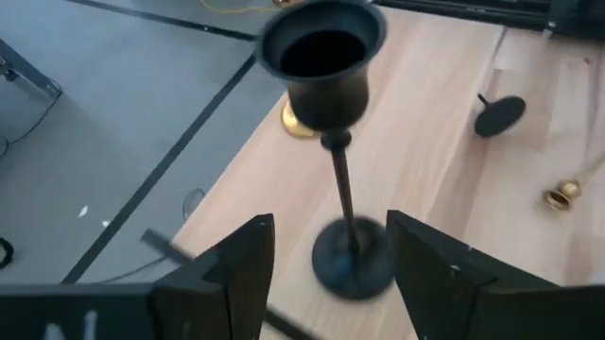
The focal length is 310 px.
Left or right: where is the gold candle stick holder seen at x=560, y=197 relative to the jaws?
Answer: right
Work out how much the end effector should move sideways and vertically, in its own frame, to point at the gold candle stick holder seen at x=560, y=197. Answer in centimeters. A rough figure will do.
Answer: 30 right and 10 down
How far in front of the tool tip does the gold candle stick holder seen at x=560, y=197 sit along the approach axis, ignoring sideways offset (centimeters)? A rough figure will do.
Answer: 24
